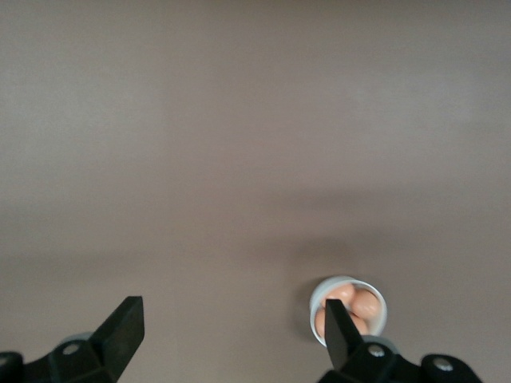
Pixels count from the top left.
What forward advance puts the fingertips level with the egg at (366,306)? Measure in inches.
It's 11.5in.
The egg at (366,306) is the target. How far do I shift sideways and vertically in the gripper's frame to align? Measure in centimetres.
Go 18.1cm to the right and 15.2cm down.
